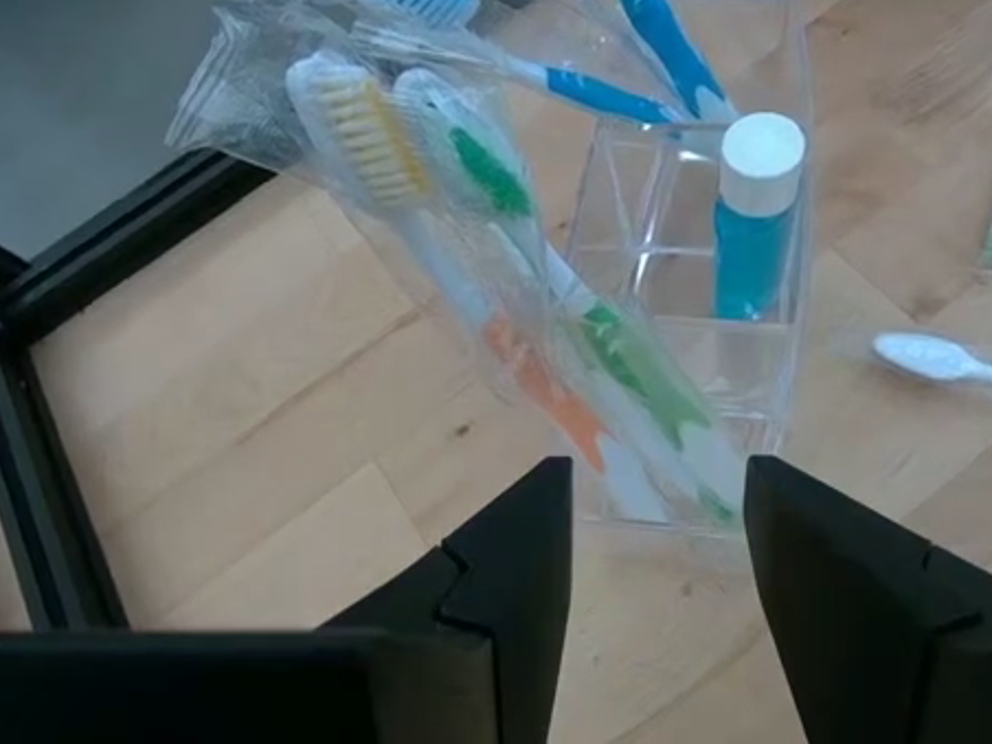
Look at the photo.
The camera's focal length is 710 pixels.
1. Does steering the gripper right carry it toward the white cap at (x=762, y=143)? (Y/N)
Y
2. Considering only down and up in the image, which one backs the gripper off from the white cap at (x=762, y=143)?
Down
